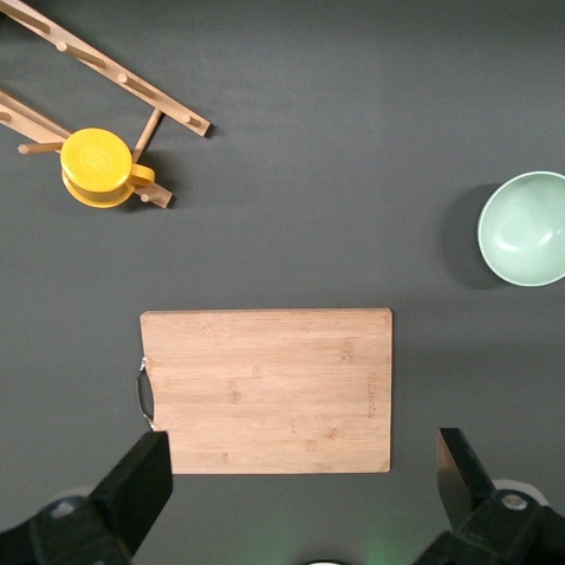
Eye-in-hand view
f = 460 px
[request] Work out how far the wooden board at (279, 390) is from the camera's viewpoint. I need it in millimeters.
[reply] 622 mm
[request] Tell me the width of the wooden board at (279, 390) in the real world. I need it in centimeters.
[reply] 32.5 cm
